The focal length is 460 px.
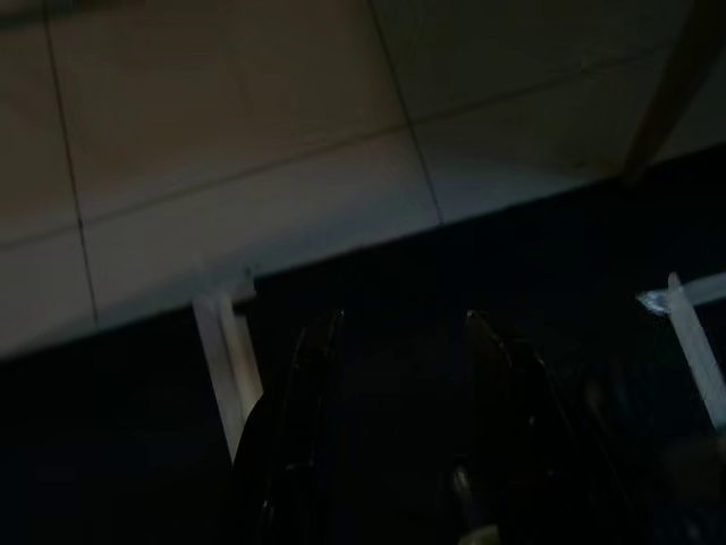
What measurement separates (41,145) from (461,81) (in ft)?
2.47

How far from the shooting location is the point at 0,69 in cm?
85.6

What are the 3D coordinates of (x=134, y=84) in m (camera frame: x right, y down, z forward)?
(-0.421, -0.336, 0.829)

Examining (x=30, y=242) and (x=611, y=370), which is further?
(x=30, y=242)

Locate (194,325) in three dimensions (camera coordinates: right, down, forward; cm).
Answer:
(-26.1, 8.3, 69.7)

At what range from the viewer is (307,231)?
2.408 ft

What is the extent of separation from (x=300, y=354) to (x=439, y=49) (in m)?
0.84

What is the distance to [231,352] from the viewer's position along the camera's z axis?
0.68 metres

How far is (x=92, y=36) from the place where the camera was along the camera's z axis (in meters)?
0.85

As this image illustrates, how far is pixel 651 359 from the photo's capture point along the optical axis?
2.089ft

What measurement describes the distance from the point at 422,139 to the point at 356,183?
135 mm

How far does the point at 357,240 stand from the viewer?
721 mm

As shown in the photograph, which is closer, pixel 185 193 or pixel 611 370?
pixel 611 370

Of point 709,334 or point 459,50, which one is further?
point 459,50

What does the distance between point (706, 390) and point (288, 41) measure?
2.803ft

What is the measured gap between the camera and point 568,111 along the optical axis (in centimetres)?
79.2

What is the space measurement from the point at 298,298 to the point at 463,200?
11.78 inches

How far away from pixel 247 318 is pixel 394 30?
1.847 ft

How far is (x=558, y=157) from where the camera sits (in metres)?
0.76

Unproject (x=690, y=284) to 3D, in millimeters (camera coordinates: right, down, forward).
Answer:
(460, 20, 653)

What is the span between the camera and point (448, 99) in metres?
0.79
